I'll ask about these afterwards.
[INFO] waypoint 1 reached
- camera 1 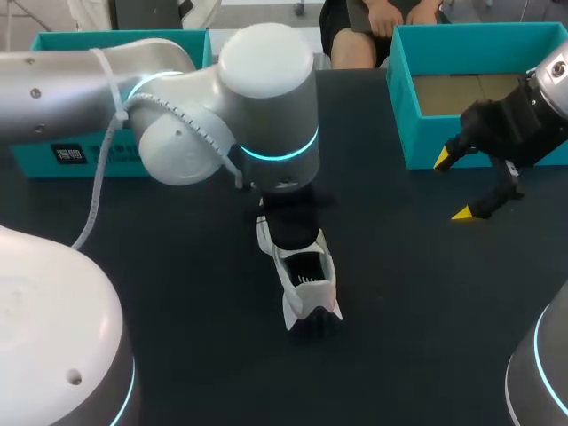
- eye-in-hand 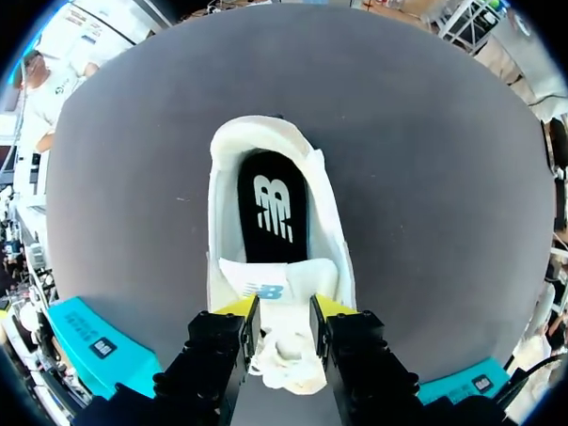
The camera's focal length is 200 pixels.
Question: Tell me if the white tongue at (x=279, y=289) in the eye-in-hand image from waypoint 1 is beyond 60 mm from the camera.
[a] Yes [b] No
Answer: [a]

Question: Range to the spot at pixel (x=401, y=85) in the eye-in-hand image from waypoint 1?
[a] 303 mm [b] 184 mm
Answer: [b]

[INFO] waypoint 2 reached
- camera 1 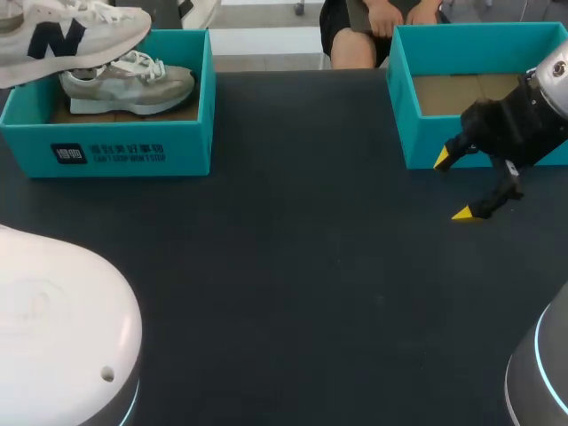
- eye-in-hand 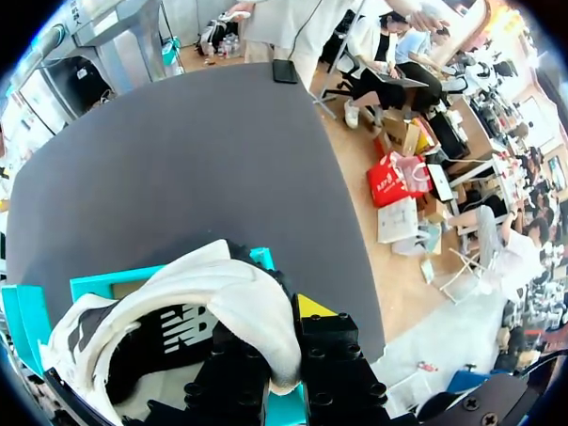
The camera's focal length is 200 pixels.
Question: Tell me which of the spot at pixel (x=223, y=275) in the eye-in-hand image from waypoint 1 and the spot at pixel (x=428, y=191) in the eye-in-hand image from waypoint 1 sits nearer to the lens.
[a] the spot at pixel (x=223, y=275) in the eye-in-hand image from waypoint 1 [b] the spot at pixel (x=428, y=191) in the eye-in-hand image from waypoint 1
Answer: [a]

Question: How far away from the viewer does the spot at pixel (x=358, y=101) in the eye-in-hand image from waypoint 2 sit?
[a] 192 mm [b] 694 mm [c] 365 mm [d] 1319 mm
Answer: [d]

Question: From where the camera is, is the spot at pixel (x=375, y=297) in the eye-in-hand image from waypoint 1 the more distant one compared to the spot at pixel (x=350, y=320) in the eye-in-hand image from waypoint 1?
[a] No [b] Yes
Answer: [b]

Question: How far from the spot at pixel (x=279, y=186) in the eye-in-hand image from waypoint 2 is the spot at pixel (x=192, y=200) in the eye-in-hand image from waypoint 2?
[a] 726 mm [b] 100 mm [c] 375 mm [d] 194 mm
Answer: [d]

